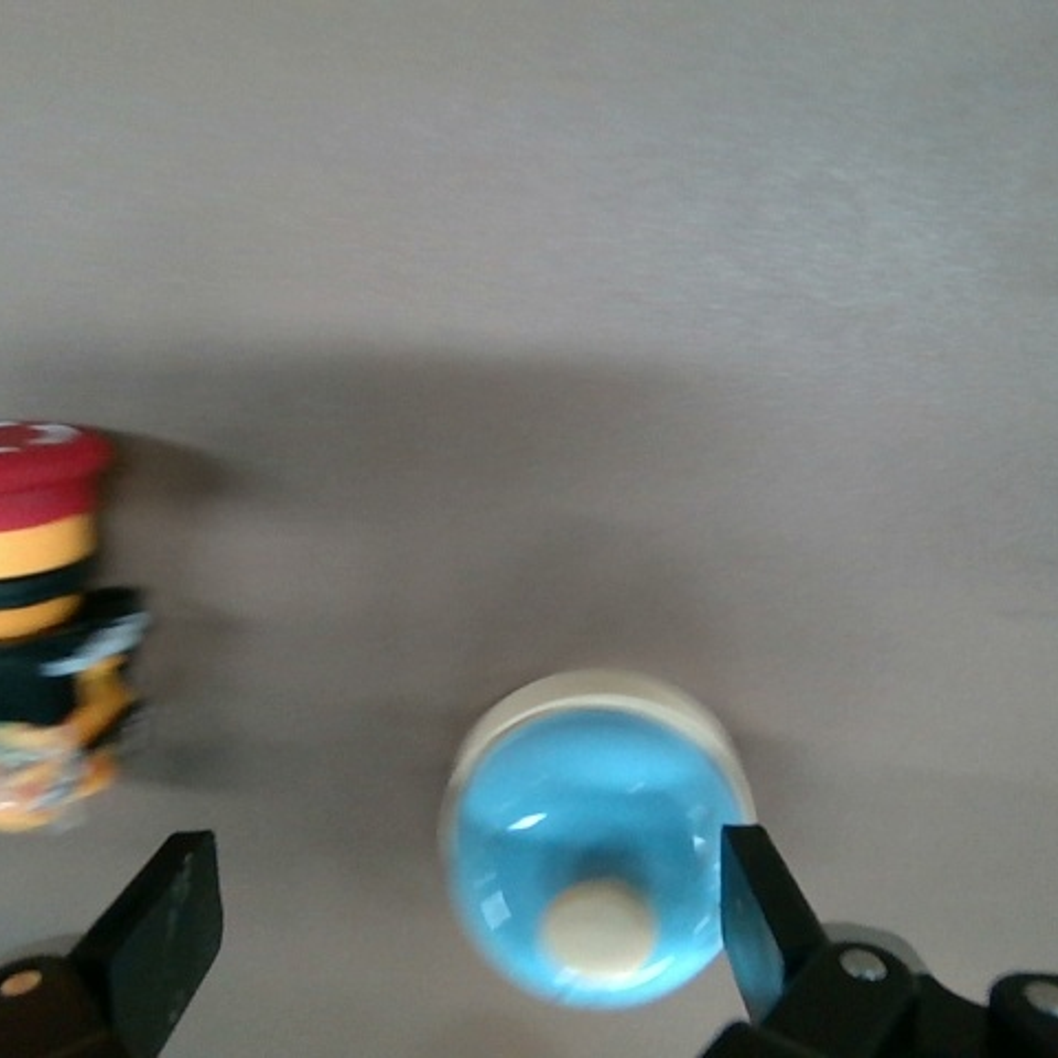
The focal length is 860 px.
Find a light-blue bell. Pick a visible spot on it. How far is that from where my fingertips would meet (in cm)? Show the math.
Where the fingertips would meet: pixel (468, 843), depth ≈ 16.4 cm
Light-blue bell: pixel (594, 849), depth ≈ 15.6 cm
Ahead = object depth - fingertip depth = 15.6 - 16.4 = -0.8 cm
Right of the fingertips ≈ 2.3 cm
Down from the fingertips ≈ -0.2 cm
Straight-line distance = √(ahead² + right² + down²) = √((-0.8)² + 2.3² + (-0.2)²) = 2.4 cm
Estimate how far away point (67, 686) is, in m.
0.165
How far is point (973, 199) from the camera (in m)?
0.154
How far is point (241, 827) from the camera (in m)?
0.195
